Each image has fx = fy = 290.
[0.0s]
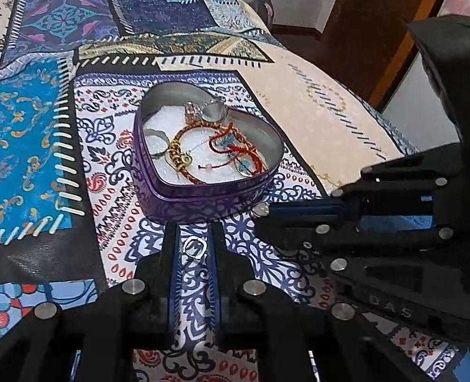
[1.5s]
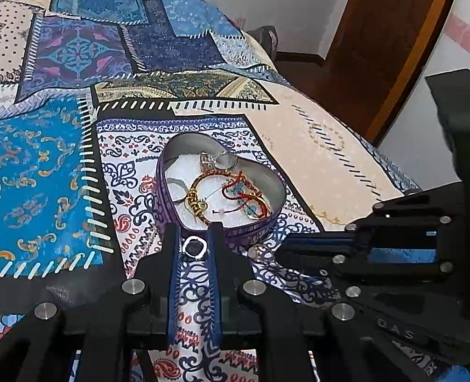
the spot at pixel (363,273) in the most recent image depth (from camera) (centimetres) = 13.3
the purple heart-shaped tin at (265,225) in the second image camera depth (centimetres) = 20.7
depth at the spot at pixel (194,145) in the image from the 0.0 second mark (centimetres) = 17.6
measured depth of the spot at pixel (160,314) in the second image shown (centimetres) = 7.3
